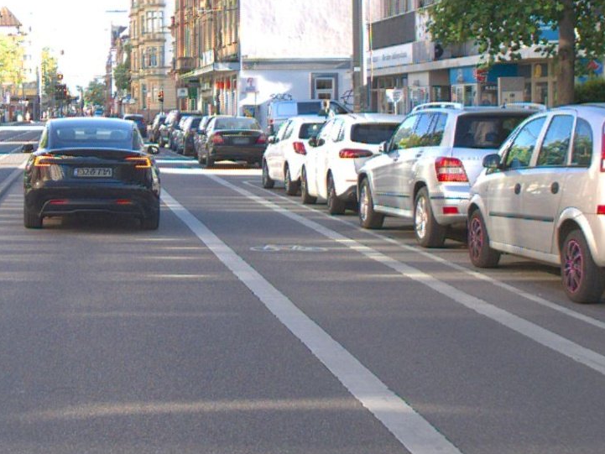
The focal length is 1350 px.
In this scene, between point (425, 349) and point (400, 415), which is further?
point (425, 349)

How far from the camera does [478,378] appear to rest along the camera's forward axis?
8.51 metres

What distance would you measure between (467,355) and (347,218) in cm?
1073

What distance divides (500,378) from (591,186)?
3.66 metres

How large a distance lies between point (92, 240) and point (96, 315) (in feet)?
18.9

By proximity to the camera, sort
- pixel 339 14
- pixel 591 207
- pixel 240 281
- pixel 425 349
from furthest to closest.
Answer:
pixel 339 14
pixel 240 281
pixel 591 207
pixel 425 349

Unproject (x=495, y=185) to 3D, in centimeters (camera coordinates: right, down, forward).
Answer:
(193, -41, 1412)

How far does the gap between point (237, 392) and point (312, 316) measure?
2.81 metres

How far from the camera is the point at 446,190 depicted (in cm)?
1599

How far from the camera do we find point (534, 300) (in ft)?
38.9

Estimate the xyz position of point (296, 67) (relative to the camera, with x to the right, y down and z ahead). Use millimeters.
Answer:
(-282, -7957, 71477)

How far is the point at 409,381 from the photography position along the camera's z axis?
8166 mm

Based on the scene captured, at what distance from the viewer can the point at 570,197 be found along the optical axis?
12.2 metres

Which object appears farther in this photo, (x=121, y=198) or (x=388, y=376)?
(x=121, y=198)

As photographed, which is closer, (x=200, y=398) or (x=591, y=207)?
(x=200, y=398)

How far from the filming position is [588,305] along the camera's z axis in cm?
1151

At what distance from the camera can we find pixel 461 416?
741 cm

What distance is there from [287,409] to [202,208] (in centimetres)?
1430

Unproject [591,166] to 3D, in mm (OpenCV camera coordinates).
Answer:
(2374, -494, 11698)

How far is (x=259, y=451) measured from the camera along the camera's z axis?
6610 mm

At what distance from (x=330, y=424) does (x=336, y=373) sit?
1329 millimetres

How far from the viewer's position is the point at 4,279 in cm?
1266

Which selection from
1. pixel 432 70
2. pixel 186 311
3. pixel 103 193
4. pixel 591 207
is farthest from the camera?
pixel 432 70
